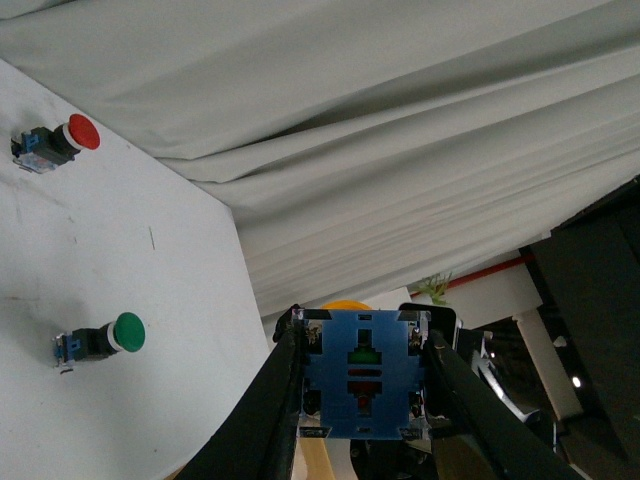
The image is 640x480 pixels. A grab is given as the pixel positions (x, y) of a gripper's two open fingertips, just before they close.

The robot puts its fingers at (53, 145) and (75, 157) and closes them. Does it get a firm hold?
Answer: No

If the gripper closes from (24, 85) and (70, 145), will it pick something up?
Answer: No

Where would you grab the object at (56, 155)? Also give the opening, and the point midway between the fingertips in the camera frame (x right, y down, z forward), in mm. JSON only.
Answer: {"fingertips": [[45, 114], [80, 167]], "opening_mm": 59, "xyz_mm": [-269, -109, 413]}

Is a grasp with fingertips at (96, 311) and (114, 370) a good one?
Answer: Yes

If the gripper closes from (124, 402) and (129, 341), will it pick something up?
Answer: No

